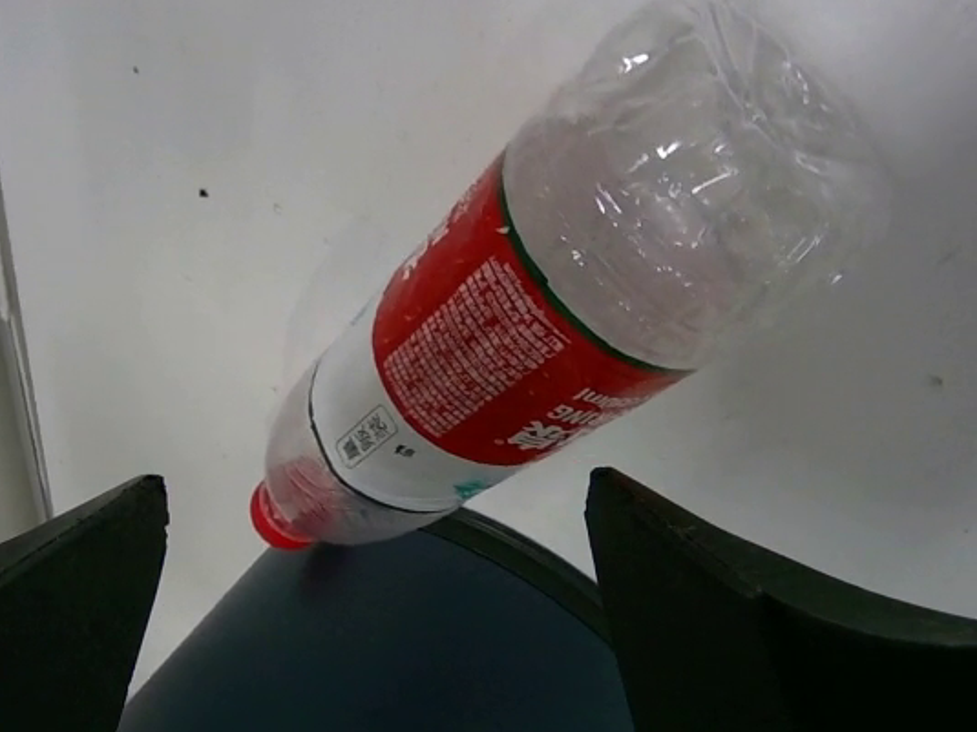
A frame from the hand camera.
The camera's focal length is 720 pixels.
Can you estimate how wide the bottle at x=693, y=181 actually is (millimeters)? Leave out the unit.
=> 55
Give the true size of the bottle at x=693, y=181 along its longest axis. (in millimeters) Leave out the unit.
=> 167
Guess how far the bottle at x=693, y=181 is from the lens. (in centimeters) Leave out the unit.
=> 11.1
